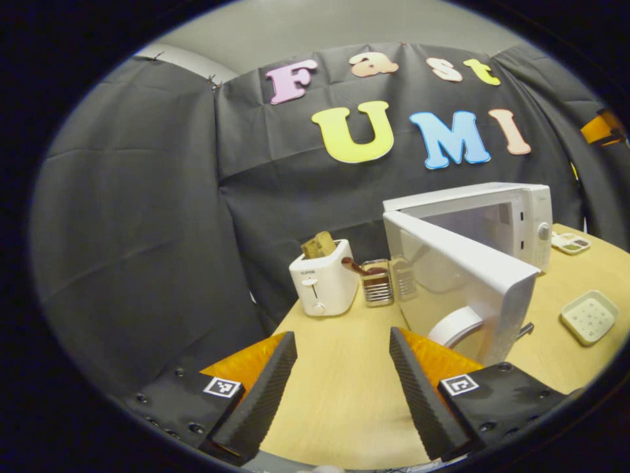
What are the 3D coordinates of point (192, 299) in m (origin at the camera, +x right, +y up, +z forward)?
(-0.458, -0.256, 0.645)

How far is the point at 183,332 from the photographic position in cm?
56.5

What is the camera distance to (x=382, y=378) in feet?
0.88

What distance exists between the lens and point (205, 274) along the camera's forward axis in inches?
28.36

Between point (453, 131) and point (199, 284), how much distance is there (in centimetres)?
129.8

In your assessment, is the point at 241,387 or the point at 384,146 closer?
the point at 241,387

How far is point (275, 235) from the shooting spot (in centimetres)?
90.8

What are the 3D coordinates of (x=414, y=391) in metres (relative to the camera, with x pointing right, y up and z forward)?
(0.046, -0.088, 0.067)

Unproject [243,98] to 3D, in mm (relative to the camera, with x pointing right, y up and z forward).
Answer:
(-431, 864, 876)

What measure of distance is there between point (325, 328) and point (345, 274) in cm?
17.1

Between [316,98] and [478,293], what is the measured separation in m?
1.09

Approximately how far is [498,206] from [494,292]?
508 millimetres

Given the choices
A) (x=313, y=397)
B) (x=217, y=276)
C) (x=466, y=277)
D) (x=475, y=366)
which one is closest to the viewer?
(x=475, y=366)

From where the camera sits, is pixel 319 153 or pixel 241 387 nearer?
pixel 241 387

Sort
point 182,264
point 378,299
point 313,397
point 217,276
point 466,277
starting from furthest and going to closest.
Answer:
point 217,276 → point 182,264 → point 378,299 → point 313,397 → point 466,277

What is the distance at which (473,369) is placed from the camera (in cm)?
6.1

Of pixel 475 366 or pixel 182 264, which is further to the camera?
pixel 182 264

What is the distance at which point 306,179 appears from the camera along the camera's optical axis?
844mm

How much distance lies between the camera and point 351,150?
805 millimetres

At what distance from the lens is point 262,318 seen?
0.97 metres

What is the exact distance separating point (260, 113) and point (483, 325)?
1.16 m

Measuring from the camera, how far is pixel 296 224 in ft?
2.89

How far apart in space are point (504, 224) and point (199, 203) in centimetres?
104.0
